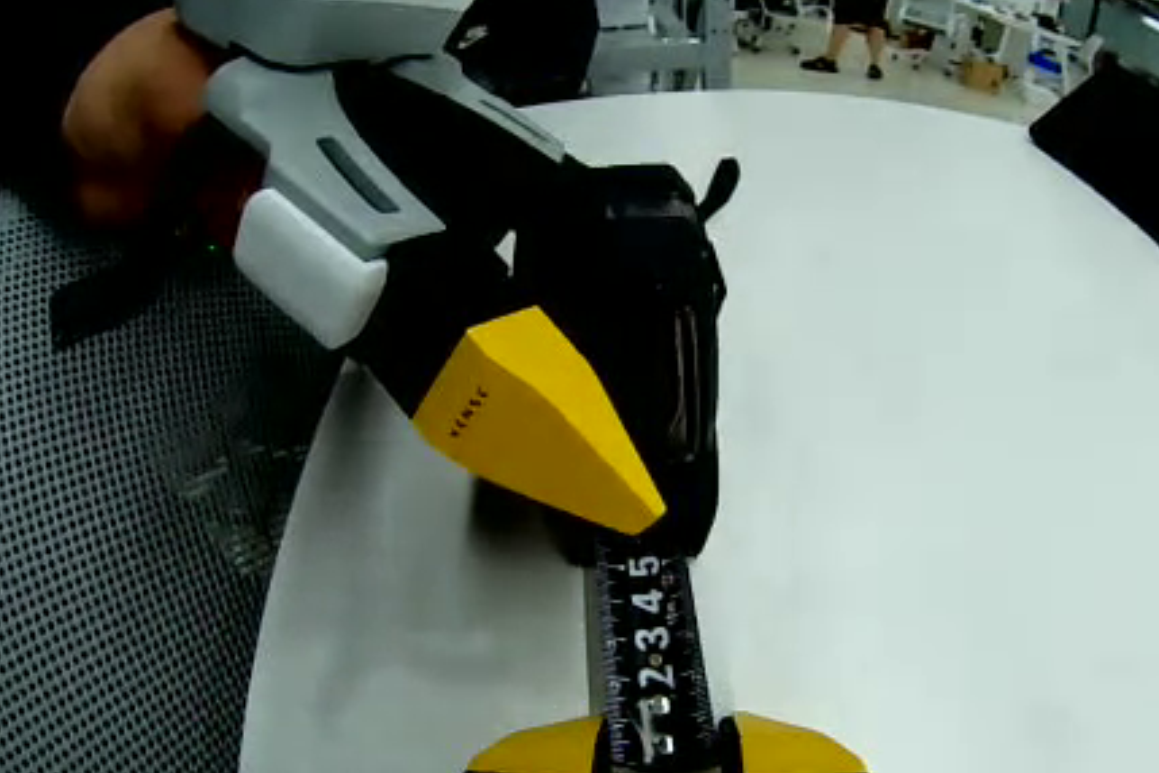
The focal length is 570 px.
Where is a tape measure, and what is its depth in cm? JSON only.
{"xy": [657, 709], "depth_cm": 10.8}
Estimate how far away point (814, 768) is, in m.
0.08
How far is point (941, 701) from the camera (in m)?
0.13
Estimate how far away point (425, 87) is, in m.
0.13
